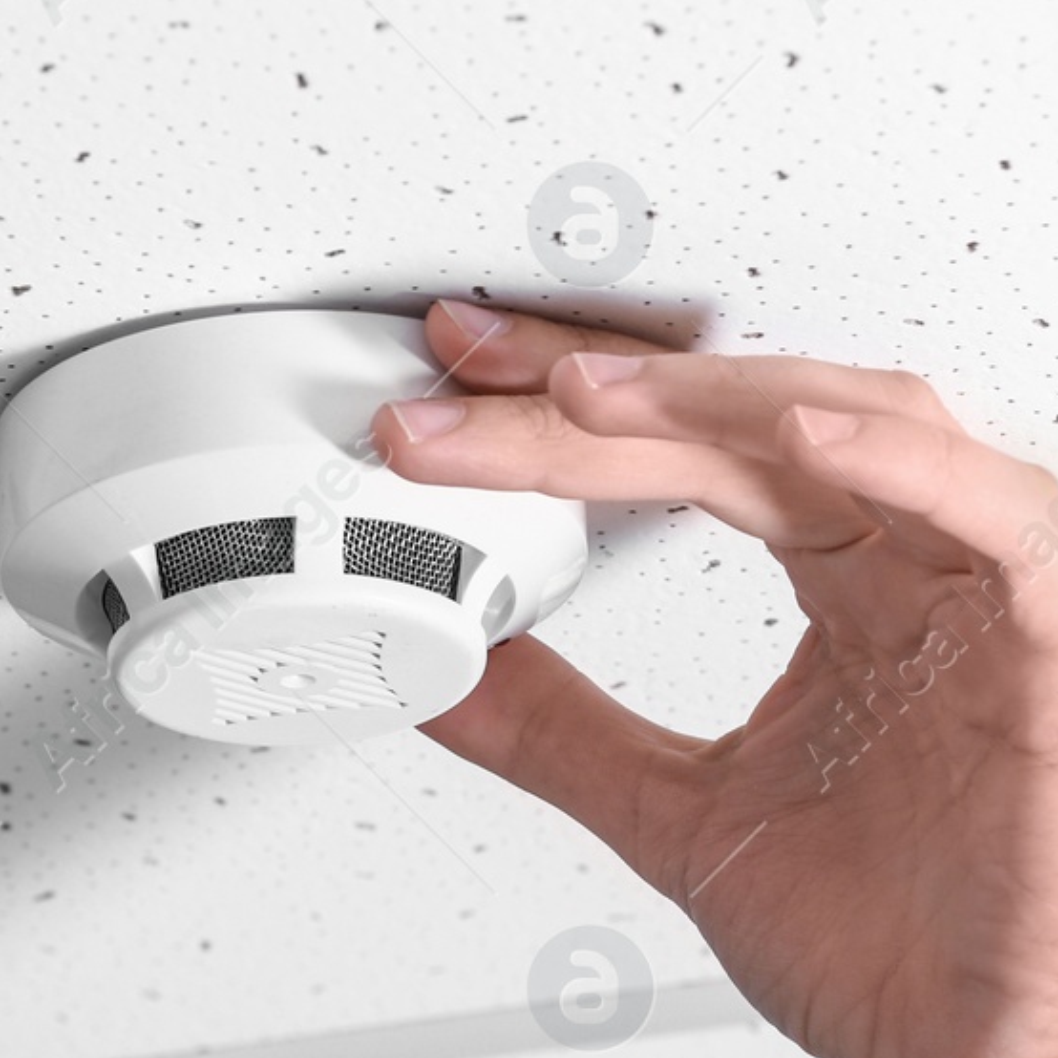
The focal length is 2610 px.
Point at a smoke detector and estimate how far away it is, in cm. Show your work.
Location: (264, 531)
Edge pixels: (0, 451), (556, 604)
Size in pixels = √((556 − 0)² + (604 − 451)²) = 577 px
Real size ≈ 10.1 cm
Depth = focal length × real size / size in pixels = 2610 × 10.1 / 577 = 45.7 cm
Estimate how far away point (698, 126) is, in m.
0.42
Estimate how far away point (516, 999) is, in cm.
64.7
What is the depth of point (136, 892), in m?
0.61
